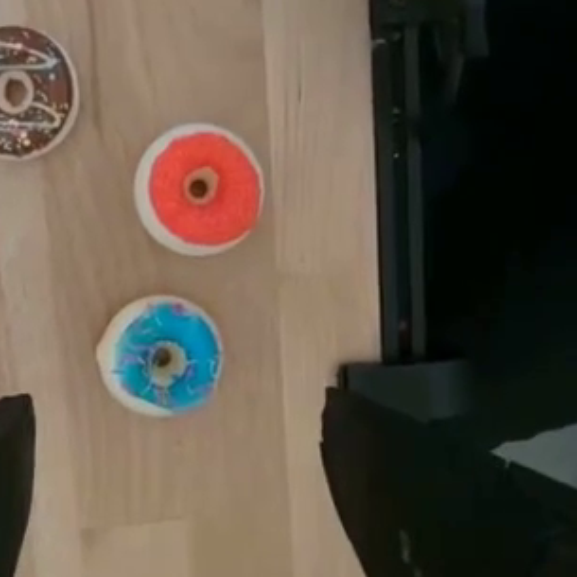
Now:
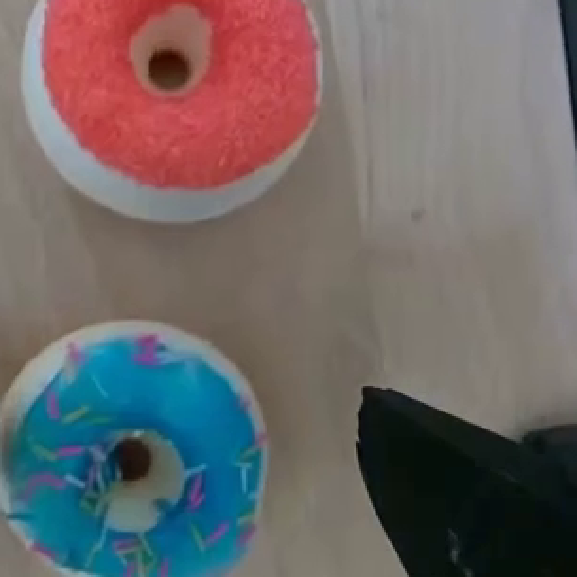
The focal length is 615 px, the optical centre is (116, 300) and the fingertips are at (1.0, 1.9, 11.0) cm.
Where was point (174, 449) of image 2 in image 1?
[183, 352]
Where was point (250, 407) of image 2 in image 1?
[217, 339]
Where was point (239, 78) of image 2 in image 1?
[228, 201]
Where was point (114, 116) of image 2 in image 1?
[177, 214]
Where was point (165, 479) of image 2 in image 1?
[177, 366]
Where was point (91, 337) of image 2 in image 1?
[154, 301]
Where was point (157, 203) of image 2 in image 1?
[191, 249]
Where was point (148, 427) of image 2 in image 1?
[174, 341]
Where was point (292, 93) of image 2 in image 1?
[249, 211]
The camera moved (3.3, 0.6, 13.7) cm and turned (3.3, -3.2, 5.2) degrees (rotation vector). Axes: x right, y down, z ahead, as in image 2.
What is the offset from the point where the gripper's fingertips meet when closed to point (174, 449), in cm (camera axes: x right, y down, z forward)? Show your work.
Same point in image 1: (183, 352)
Lens distortion: small
With the camera's turn undone = (183, 352) rotated by (-3.3, 3.2, -5.2) degrees = (225, 380)
Parallax in y = 380 − 449 = -69 px
Pixels from centre = 380 − 300 = 80 px
Depth = (focal length × move down − pixels from centre × move ahead) / parallax = (615 × 0.6 − 80 × 13.7) / (-69) = (369 − 1096) / (-69) = -727 / (-69) = 10.5 cm
Right of the camera = (x − centre x) × depth / focal length = (174 − 116) × 10.5 / 615 = 1.0 cm
Down from the camera = (y − centre y) × depth / focal length = (449 − 300) × 10.5 / 615 = 2.5 cm
From the fingertips = (right, down, depth) − fingertips = (1.0, 2.5, 10.5) − (1.0, 1.9, 11.0) = (0.0, 0.6, -0.5) cm
Between the fingers? yes
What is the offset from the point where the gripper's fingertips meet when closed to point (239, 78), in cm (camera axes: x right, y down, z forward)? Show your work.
Same point in image 1: (228, 201)
Lens distortion: small
With the camera's turn undone = (228, 201) rotated by (-3.3, 3.2, -5.2) degrees = (255, 225)
Parallax in y = 225 − 78 = 147 px
Pixels from centre = 225 − 300 = -75 px
Depth = (focal length × move down − pixels from centre × move ahead) / parallax = (615 × 0.6 − (-75) × 13.7) / 147 = (369 − (-1027.5)) / 147 = 1396.5 / 147 = 9.5 cm
Right of the camera = (x − centre x) × depth / focal length = (239 − 116) × 9.5 / 615 = 1.9 cm
Down from the camera = (y − centre y) × depth / focal length = (78 − 300) × 9.5 / 615 = -3.4 cm
From the fingertips = (right, down, depth) − fingertips = (1.9, -3.4, 9.5) − (1.0, 1.9, 11.0) = (0.9, -5.3, -1.5) cm
Between the fingers? no
